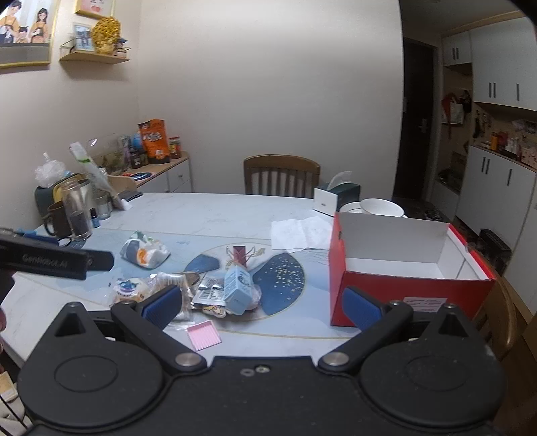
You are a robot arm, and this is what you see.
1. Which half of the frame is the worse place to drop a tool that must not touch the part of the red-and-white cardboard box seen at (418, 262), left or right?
right
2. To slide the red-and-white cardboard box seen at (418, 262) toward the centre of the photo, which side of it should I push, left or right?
right
